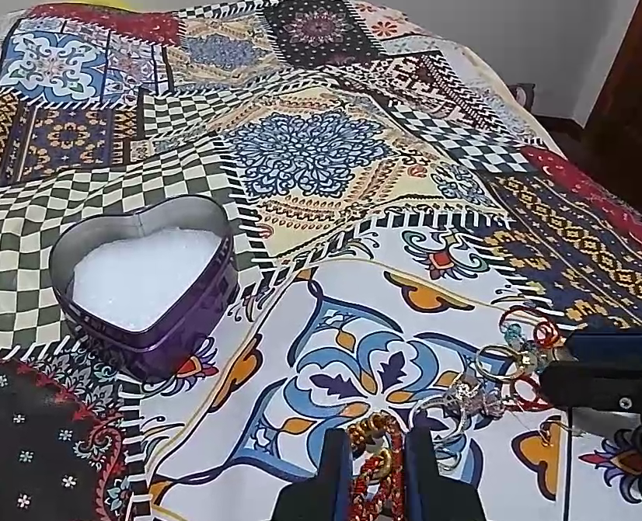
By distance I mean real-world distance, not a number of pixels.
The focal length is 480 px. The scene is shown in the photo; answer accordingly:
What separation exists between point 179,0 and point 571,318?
54.56 inches

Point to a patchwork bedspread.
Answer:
(302, 156)

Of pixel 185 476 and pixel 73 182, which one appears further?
pixel 73 182

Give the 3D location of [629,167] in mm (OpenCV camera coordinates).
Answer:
(1313, -451, 1741)

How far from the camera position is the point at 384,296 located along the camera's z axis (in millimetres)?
213

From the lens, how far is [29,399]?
7.54 inches

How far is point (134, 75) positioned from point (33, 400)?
439 mm

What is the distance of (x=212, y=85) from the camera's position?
0.538 m

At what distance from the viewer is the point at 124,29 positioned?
1.948 ft

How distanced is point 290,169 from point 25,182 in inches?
9.02

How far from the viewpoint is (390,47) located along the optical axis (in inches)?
26.73

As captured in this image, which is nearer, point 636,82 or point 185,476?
point 185,476

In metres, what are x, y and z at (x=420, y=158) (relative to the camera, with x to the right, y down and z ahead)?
(0.068, -0.074, 0.329)

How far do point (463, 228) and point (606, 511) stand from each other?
188mm

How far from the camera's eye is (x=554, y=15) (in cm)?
161.9

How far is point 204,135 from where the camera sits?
395mm

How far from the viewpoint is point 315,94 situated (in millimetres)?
437

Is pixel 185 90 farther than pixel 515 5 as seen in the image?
No
